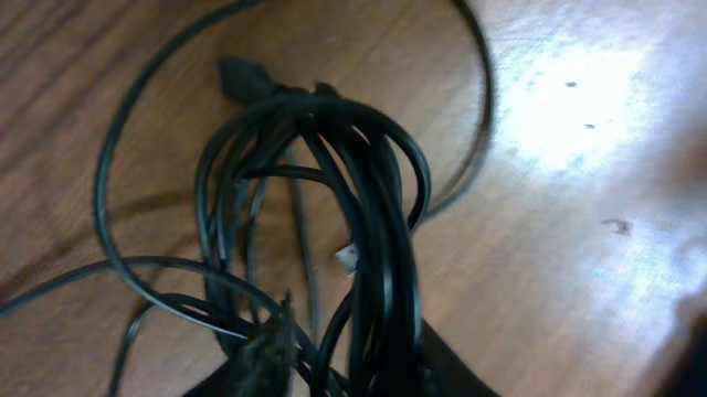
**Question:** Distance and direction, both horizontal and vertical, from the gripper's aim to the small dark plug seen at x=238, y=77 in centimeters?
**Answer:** left: 4.6 centimetres, then up: 5.3 centimetres

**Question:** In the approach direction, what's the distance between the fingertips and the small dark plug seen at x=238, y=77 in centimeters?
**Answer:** roughly 8.0 centimetres

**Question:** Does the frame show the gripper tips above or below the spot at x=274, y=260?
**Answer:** below

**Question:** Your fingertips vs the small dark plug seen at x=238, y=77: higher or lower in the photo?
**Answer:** lower

